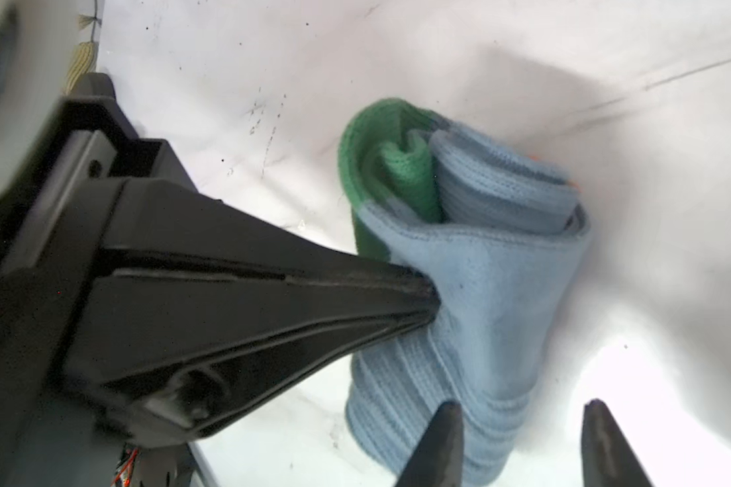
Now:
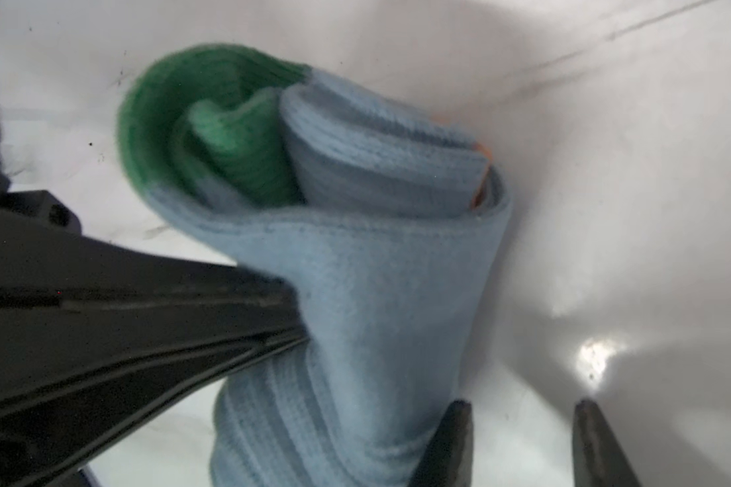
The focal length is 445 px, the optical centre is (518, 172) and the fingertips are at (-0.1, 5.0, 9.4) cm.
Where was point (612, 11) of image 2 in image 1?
[647, 70]
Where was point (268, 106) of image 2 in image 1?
[427, 148]
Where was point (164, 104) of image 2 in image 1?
[364, 144]
